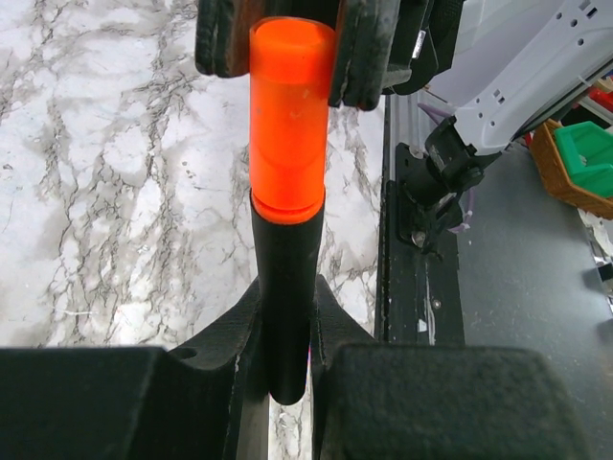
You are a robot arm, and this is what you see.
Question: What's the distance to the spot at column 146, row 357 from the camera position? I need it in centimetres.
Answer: 3.8

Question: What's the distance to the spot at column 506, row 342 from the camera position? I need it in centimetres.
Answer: 53.8

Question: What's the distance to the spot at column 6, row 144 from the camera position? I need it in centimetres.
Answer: 36.0

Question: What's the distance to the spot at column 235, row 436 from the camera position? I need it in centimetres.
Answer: 6.6

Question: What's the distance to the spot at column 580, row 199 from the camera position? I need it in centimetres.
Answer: 79.7

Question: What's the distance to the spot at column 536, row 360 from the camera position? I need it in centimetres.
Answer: 3.4

